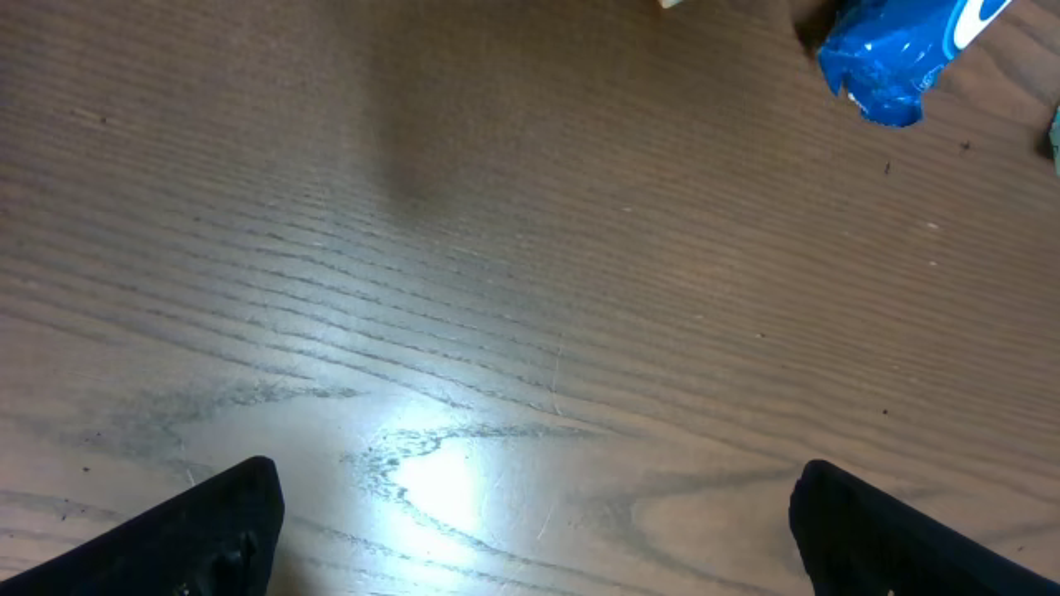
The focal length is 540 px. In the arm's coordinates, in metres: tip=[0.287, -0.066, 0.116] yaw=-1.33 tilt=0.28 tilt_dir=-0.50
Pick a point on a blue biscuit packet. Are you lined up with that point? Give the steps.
Blue biscuit packet: at (896, 40)
Where the gripper would land: (471, 304)
Error right in the image ≈ 0.145 m
Error up in the image ≈ 0.098 m
Image right, in the arm's axes = (cos(yaw), sin(yaw)) = (cos(-1.33), sin(-1.33)) = (0.238, -0.971)
Image up, in the arm's axes = (-sin(yaw), cos(yaw)) = (0.971, 0.238)
Move = error right · image right + error up · image up = 0.145 · (0.238, -0.971) + 0.098 · (0.971, 0.238) = (0.130, -0.117) m
New position = tip + move = (0.287, -0.066) + (0.130, -0.117) = (0.417, -0.183) m
Distance to move = √(0.130² + (-0.117)²) = 0.175 m
Lined up (within 0.02 m)? 0.175 ≥ 0.02, so no
